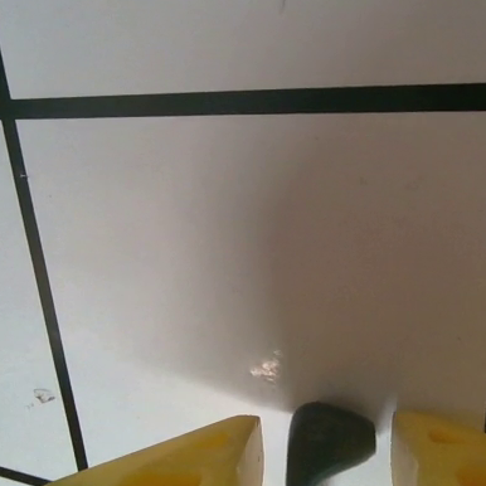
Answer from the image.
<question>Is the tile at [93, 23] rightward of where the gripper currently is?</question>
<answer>No</answer>
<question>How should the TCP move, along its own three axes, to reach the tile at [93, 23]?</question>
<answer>4.2 cm left; 7.0 cm up; 3.0 cm forward</answer>
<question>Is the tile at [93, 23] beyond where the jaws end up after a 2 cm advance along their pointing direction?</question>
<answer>Yes</answer>
